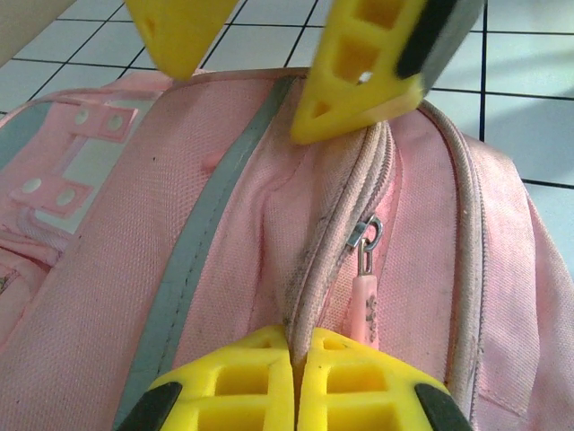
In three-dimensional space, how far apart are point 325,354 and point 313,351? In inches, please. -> approx. 0.1 in
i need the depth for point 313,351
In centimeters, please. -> approx. 7.7 cm
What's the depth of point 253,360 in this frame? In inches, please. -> approx. 2.8 in
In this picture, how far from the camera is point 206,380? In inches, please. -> approx. 2.5 in
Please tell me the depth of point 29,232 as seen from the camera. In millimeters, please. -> approx. 210 mm
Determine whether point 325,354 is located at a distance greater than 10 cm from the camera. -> no
